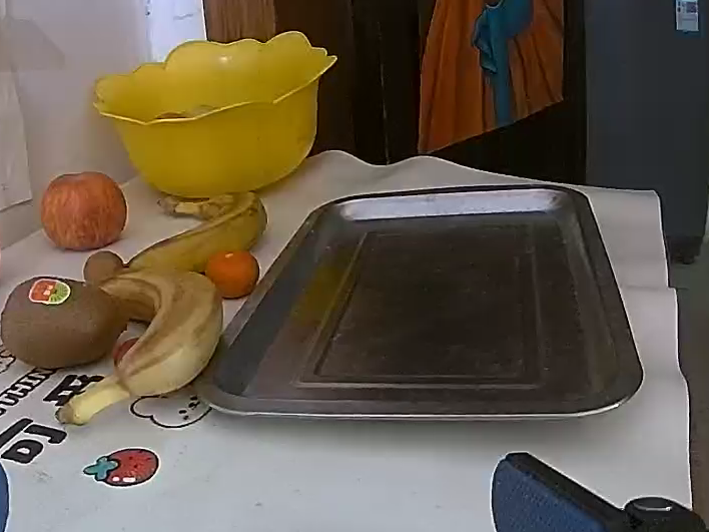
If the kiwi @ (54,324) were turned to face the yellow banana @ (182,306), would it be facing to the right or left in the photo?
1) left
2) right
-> 2)
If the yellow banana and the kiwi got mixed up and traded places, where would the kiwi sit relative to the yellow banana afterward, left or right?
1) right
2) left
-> 1)
